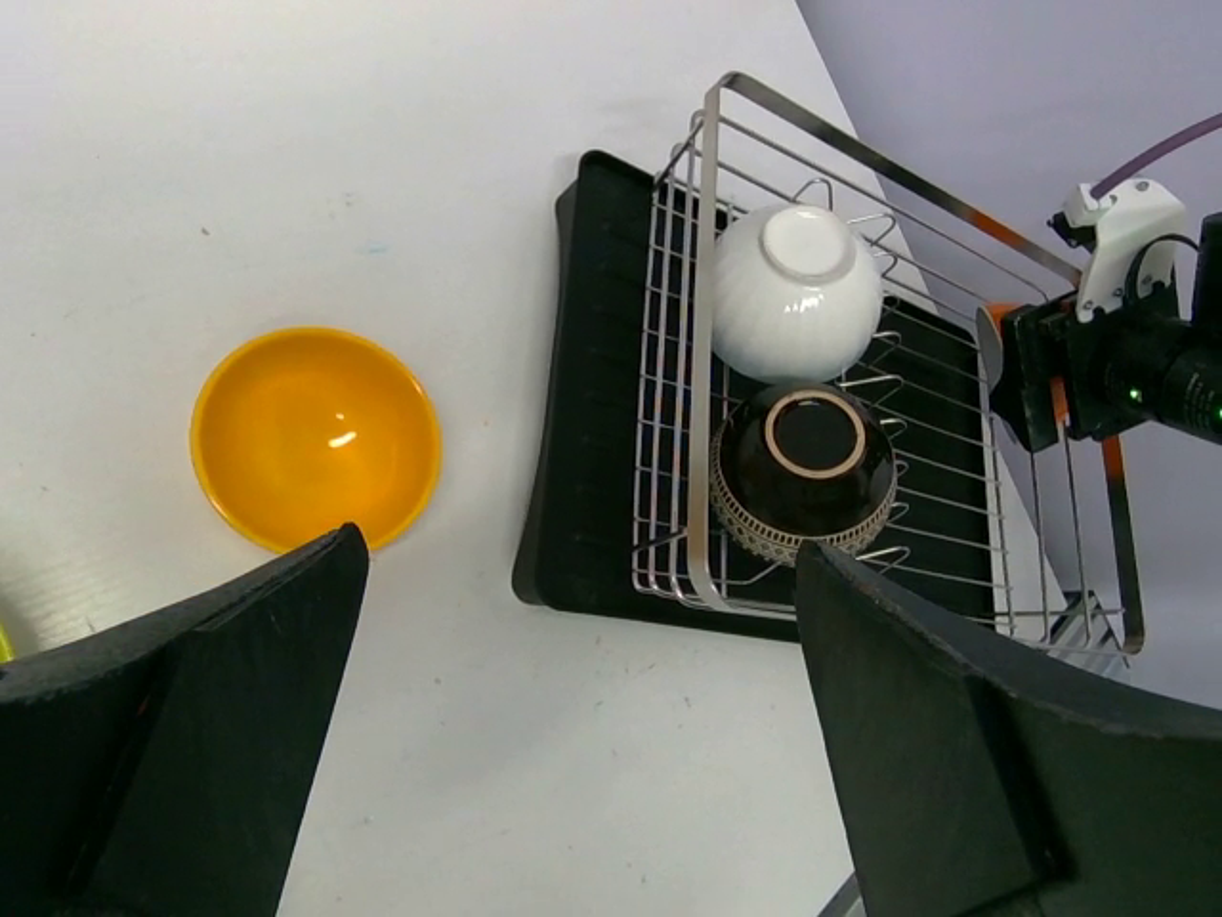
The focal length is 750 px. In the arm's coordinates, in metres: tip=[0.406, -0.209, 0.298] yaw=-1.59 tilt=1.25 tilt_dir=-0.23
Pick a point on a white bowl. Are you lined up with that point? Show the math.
White bowl: at (799, 281)
Spot straight below the gripper: (312, 640)
Gap right in the image ≈ 0.208 m
Gap up in the image ≈ 0.197 m
Image right, in the arm's axes = (cos(yaw), sin(yaw)) = (cos(-1.59), sin(-1.59)) = (-0.019, -1.000)
Image up, in the arm's axes = (-sin(yaw), cos(yaw)) = (1.000, -0.019)
Move = gap right · image right + gap up · image up = 0.208 · (-0.019, -1.000) + 0.197 · (1.000, -0.019) = (0.193, -0.212) m
Target = tip + move = (0.406, -0.209) + (0.193, -0.212) = (0.599, -0.421) m
Length of the move = √(0.193² + (-0.212)²) = 0.287 m
Lined up (within 0.02 m)? 0.287 ≥ 0.02, so no
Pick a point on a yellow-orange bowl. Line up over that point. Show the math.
Yellow-orange bowl: at (316, 434)
Spot straight below the gripper: (312, 640)
Gap right in the image ≈ -0.016 m
Gap up in the image ≈ 0.100 m
Image right, in the arm's axes = (cos(yaw), sin(yaw)) = (cos(-1.59), sin(-1.59)) = (-0.019, -1.000)
Image up, in the arm's axes = (-sin(yaw), cos(yaw)) = (1.000, -0.019)
Move = gap right · image right + gap up · image up = -0.016 · (-0.019, -1.000) + 0.100 · (1.000, -0.019) = (0.100, 0.014) m
Target = tip + move = (0.406, -0.209) + (0.100, 0.014) = (0.506, -0.195) m
Length of the move = √(0.100² + 0.014²) = 0.101 m
Lined up before the move (within 0.02 m)? 0.101 ≥ 0.02, so no
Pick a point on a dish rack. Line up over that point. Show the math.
Dish rack: at (694, 568)
Spot straight below the gripper: (312, 640)
Gap right in the image ≈ 0.136 m
Gap up in the image ≈ 0.031 m
Image right, in the arm's axes = (cos(yaw), sin(yaw)) = (cos(-1.59), sin(-1.59)) = (-0.019, -1.000)
Image up, in the arm's axes = (-sin(yaw), cos(yaw)) = (1.000, -0.019)
Move = gap right · image right + gap up · image up = 0.136 · (-0.019, -1.000) + 0.031 · (1.000, -0.019) = (0.028, -0.137) m
Target = tip + move = (0.406, -0.209) + (0.028, -0.137) = (0.434, -0.346) m
Length of the move = √(0.028² + (-0.137)²) = 0.140 m
Lined up before the move (within 0.02 m)? 0.140 ≥ 0.02, so no
